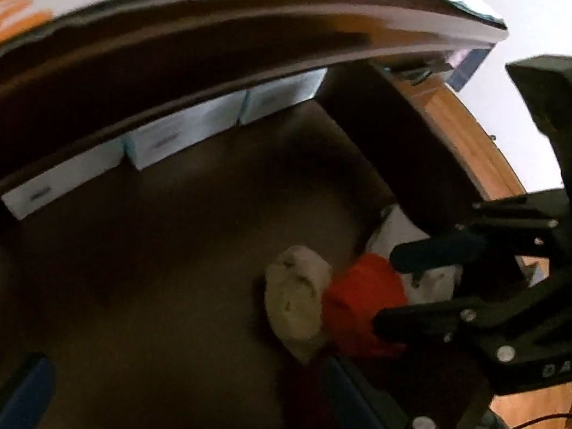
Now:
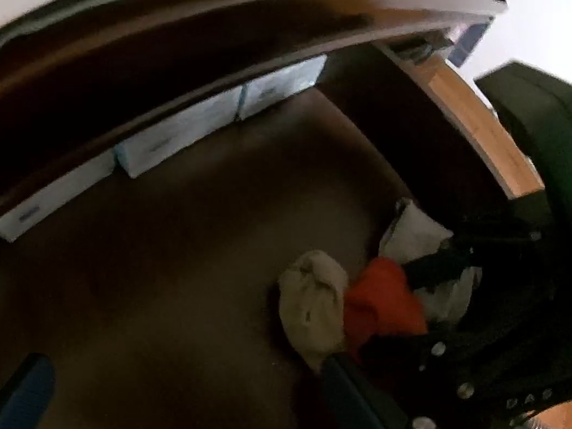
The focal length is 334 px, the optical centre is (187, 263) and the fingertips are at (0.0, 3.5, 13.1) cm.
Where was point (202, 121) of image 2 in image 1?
[207, 122]
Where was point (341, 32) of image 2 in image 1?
[342, 48]
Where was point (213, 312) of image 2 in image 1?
[203, 300]
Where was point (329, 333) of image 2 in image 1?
[307, 323]
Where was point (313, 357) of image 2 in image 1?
[297, 347]
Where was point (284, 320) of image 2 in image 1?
[269, 310]
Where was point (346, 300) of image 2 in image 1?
[326, 293]
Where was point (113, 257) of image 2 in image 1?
[115, 242]
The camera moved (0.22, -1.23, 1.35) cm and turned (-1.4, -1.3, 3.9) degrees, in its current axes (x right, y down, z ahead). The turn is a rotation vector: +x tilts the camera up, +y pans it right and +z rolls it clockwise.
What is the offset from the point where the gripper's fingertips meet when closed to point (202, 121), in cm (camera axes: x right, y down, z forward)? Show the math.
Same point in image 1: (207, 122)
Lens distortion: small
Without the rotation = (207, 122) rotated by (1.4, 1.3, -3.9) degrees = (205, 111)
Shift in y = 111 - 121 = -10 px
Pixels from centre = 111 - 263 = -152 px
Depth = (focal length * move down - pixels from centre * move ahead) / shift = (334 * (-1.23) - (-152) * 1.35) / (-10) = (-410.82 - (-205.2)) / (-10) = -205.62 / (-10) = 20.6 cm
Right of the camera ≈ 1.0 cm
Down from the camera ≈ -9.4 cm
From the fingertips = (right, down, depth) - fingertips = (1.0, -9.4, 20.6) - (0.0, 3.5, 13.1) = (1.0, -12.9, 7.5) cm
Between the fingers? no
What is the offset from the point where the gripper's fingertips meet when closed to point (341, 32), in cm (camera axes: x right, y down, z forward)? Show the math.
Same point in image 1: (342, 48)
Lens distortion: too large to triangulate
Depth ≈ 12.0 cm
Right of the camera ≈ 7.4 cm
Down from the camera ≈ -11.2 cm
From the fingertips = (right, down, depth) - fingertips = (7.4, -11.2, 12.0) - (0.0, 3.5, 13.1) = (7.4, -14.7, -1.1) cm
Between the fingers? no
